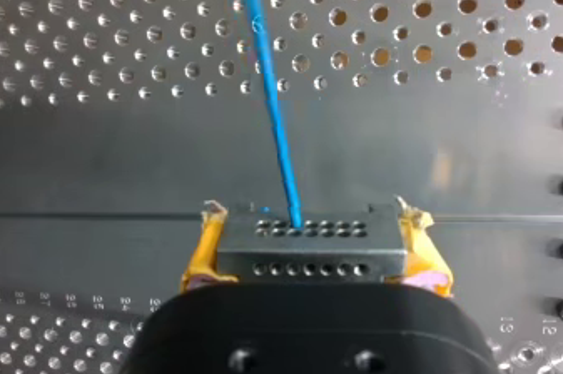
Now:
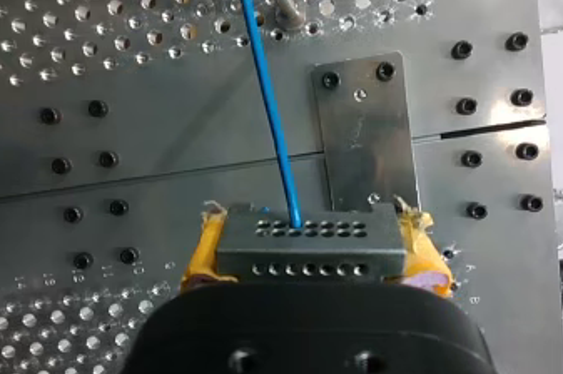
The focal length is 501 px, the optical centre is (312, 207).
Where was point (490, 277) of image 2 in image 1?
out of view
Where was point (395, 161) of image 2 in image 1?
out of view
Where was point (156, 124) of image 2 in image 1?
out of view
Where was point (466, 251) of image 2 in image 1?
out of view
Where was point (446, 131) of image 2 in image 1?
out of view
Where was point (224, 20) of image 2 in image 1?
out of view
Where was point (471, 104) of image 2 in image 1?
out of view
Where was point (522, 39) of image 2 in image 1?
out of view
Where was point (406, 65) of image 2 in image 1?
out of view
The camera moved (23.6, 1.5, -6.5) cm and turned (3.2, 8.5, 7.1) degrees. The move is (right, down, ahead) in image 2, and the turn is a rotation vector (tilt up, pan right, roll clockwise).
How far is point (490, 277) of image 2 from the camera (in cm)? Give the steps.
In image 1: out of view, so can't triangulate
Depth by eye ≈ 31.7 cm
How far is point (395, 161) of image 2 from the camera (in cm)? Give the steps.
In image 1: out of view, so can't triangulate
Depth by eye ≈ 30.7 cm
